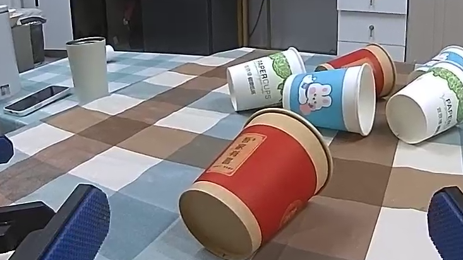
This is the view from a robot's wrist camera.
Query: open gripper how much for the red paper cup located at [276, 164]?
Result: 5.7 centimeters
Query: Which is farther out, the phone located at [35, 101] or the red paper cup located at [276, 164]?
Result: the phone
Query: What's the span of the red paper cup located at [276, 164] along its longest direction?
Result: 10.2 centimeters
